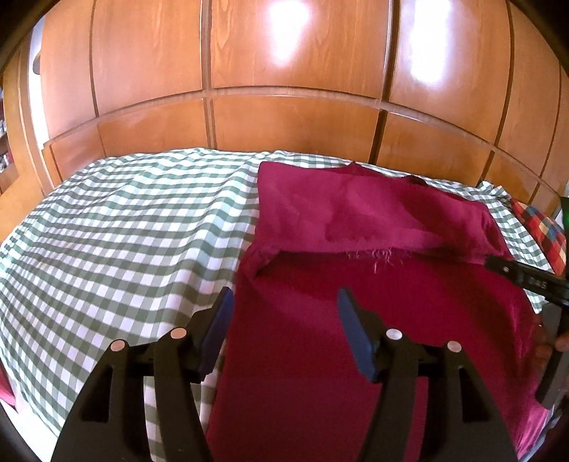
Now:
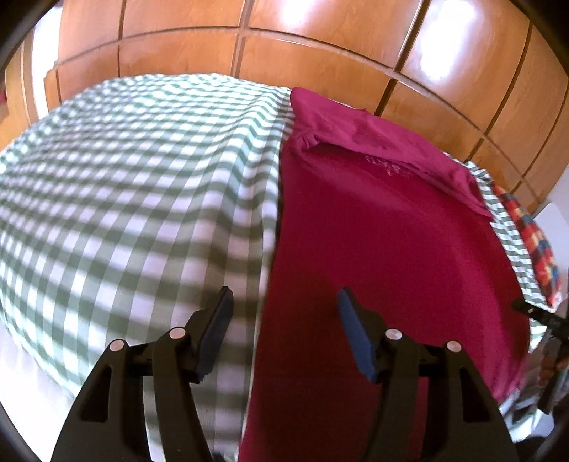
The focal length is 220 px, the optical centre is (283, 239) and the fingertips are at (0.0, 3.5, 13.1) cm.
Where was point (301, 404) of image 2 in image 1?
out of view
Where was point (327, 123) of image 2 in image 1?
[292, 218]
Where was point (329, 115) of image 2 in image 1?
[298, 198]
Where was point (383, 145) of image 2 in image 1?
[365, 234]
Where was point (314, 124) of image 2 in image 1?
[277, 223]
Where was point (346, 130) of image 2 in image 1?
[318, 220]
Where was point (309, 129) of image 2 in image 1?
[268, 236]
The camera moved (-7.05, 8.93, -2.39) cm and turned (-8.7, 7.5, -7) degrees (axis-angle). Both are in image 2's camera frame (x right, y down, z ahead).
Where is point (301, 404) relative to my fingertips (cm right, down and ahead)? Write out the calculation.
In image 1: out of view, so can't triangulate
Depth by eye ≈ 8.5 cm
Right of the camera ≈ 0.9 cm
Down from the camera ≈ 8.1 cm
Offset = (right, down, depth) - fingertips = (0.9, 8.1, 8.5) - (0.0, 3.5, 13.1) = (0.9, 4.6, -4.6) cm
If I closed now, would that point be between the fingertips? no
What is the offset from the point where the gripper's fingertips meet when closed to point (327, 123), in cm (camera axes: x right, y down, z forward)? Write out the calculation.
In image 1: (292, 218)
Lens distortion: too large to triangulate
Depth by eye ≈ 24.4 cm
Right of the camera ≈ 5.5 cm
Down from the camera ≈ -14.5 cm
Offset = (right, down, depth) - fingertips = (5.5, -14.5, 24.4) - (0.0, 3.5, 13.1) = (5.5, -18.0, 11.3) cm
If I closed now, would that point be between the fingertips? no
